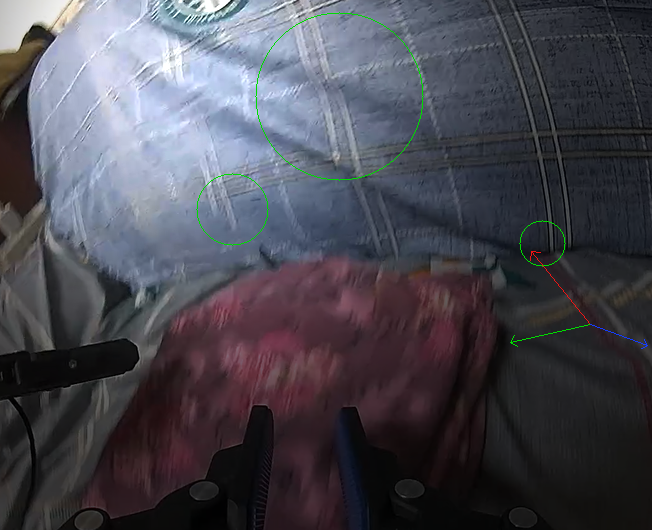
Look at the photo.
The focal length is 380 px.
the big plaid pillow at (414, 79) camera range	10.2 inches
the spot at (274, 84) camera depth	12.2 inches
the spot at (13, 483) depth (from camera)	10.6 inches
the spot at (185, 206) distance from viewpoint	16.2 inches
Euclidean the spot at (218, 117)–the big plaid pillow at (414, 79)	7.5 inches
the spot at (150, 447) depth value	6.7 inches
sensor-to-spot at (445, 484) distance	5.1 inches
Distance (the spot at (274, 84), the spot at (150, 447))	11.7 inches
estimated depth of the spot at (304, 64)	11.5 inches
